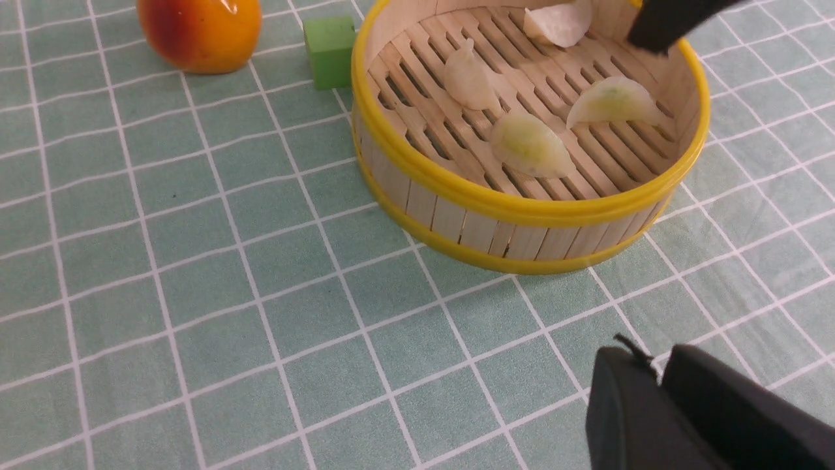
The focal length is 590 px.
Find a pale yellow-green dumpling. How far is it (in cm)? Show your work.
Pixel: (616, 102)
Endpoints: (575, 102), (654, 99)
Apparent size = sqrt((654 - 575)^2 + (102 - 99)^2) = 79 px
True size: about 5.4 cm
Distance = focal length * true size / apparent size = 590 * 5.4 / 79 = 40.3 cm
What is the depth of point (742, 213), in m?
0.402
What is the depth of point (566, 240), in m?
0.329
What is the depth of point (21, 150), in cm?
38.1
